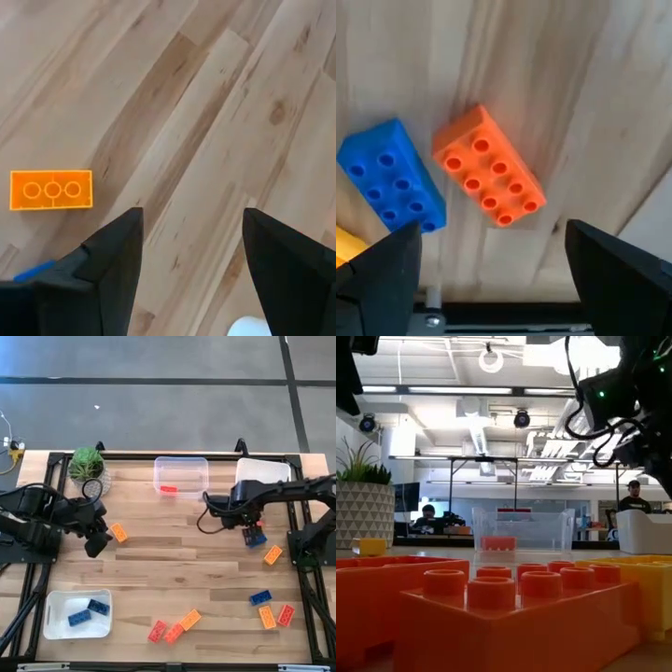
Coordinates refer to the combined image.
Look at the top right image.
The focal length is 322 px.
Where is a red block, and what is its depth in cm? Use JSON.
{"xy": [488, 165], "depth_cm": 16.0}
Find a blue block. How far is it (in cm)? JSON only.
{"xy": [391, 177], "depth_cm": 16.3}
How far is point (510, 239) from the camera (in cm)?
22.7
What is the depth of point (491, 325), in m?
0.259
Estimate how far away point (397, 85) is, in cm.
15.4
